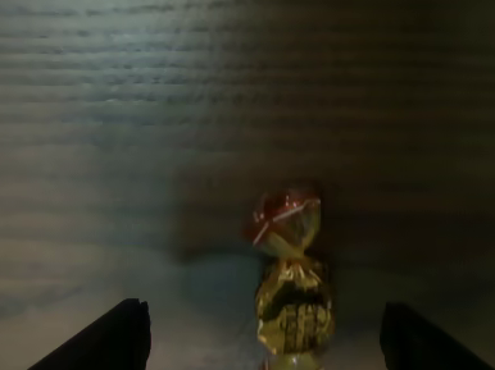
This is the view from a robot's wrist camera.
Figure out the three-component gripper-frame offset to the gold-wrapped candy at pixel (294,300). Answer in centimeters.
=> 0.5 to the right, 0.1 up, 0.0 back
